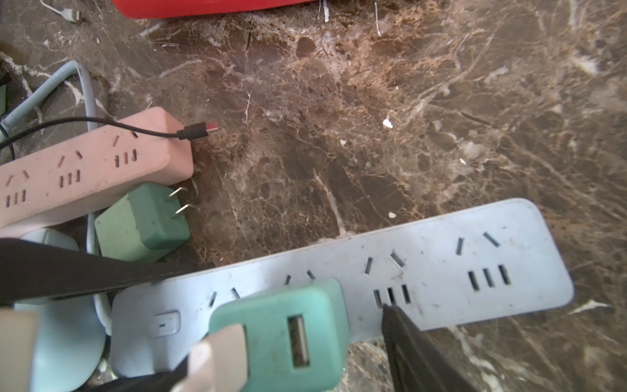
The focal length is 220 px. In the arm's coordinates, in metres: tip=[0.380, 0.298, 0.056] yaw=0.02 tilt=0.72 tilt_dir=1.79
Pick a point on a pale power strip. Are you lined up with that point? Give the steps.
Pale power strip: pixel (66, 181)
Going straight down, the gripper lands at: (313, 319)
Error right in the image ≈ -0.170 m
Error up in the image ≈ 0.067 m
Image right, in the arm's axes = (cos(yaw), sin(yaw)) = (cos(0.02), sin(0.02)) = (1.000, 0.020)
Image up, in the arm's axes = (-sin(yaw), cos(yaw)) = (-0.020, 1.000)
Move = error right × image right + error up × image up = -0.170 × (1.000, 0.020) + 0.067 × (-0.020, 1.000) = (-0.171, 0.064) m
Goal = tip + move = (0.380, 0.298) + (-0.171, 0.064) = (0.209, 0.362) m
Distance to move = √((-0.171)² + 0.064²) = 0.183 m
Lined up (within 0.02 m)? 0.183 ≥ 0.02, so no
